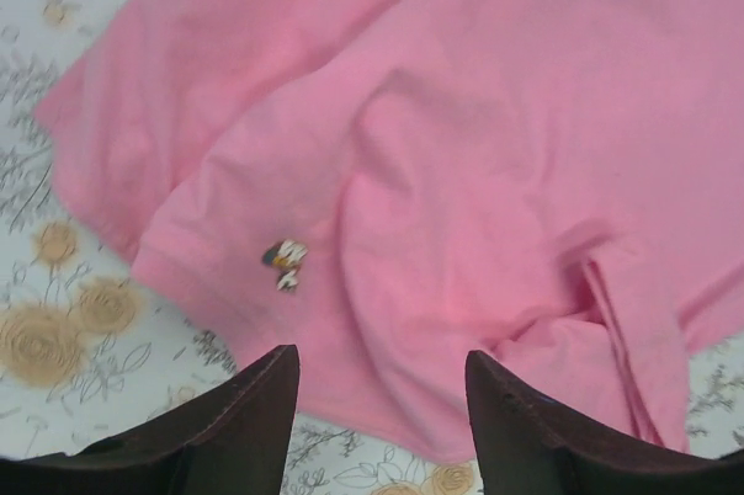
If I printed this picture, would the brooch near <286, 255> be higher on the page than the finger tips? Yes.
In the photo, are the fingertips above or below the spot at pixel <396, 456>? Above.
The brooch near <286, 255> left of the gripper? Yes.
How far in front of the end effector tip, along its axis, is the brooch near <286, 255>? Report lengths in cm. 9.3
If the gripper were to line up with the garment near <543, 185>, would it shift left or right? right
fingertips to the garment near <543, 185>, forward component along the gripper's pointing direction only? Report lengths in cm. 13.5
